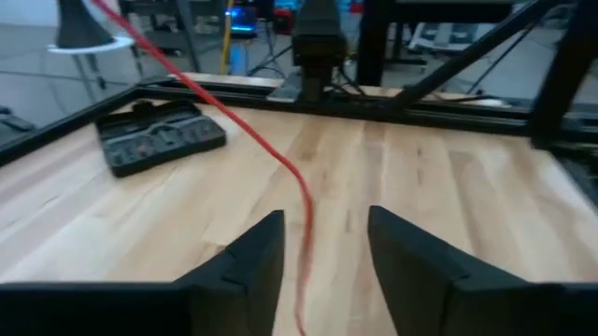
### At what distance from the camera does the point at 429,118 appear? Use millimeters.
494

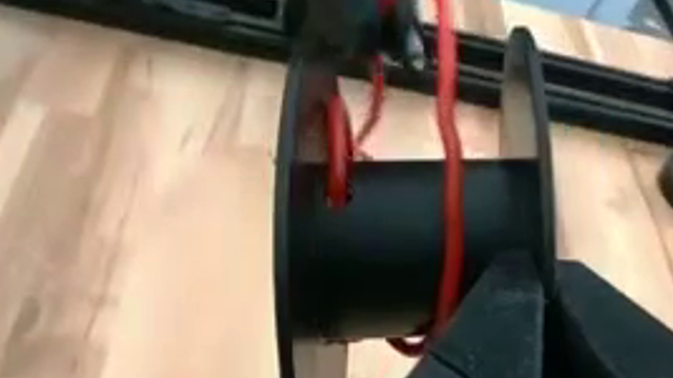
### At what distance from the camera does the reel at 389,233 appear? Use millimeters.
117

